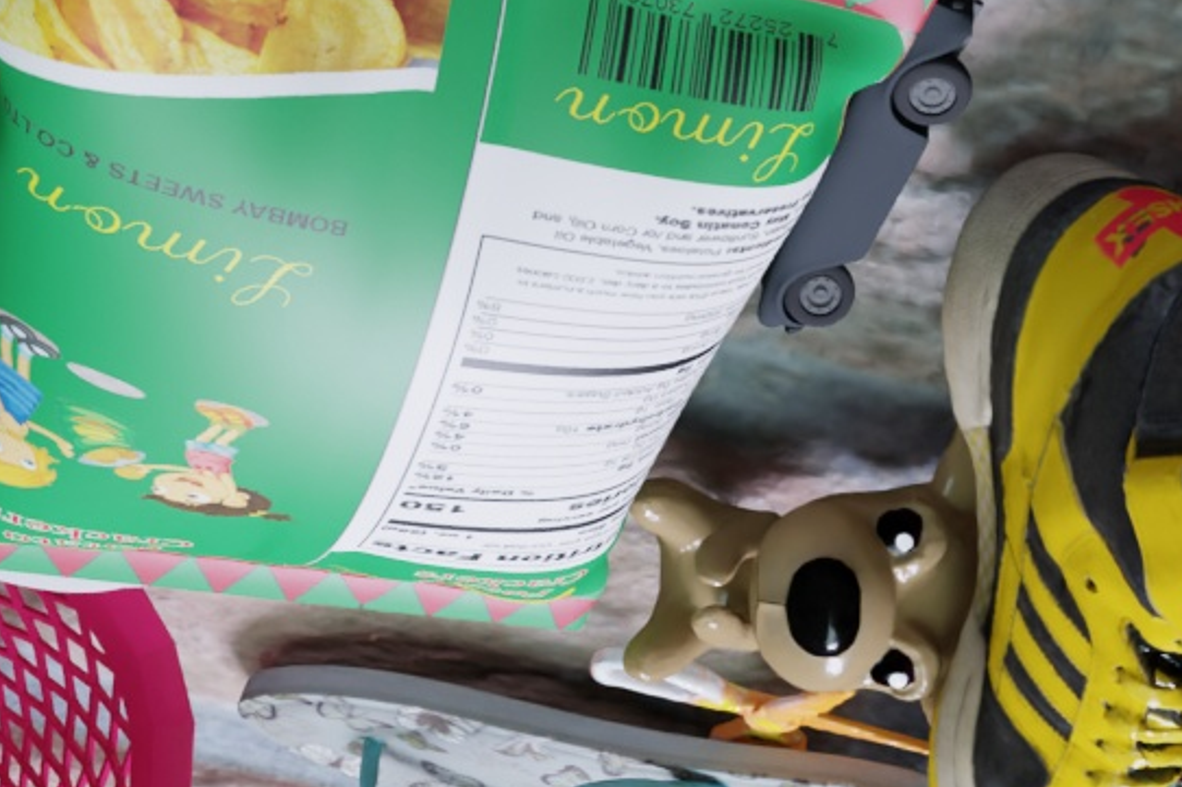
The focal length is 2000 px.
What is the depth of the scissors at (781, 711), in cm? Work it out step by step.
Edges: (592, 677), (930, 749)
True size parallel to the image plane ≈ 11.8 cm
Apparent size = √((930 - 592)² + (749 - 677)²) = 346 px
Depth = focal length · true size / apparent size = 2000 · 11.8 / 346 = 68.2 cm
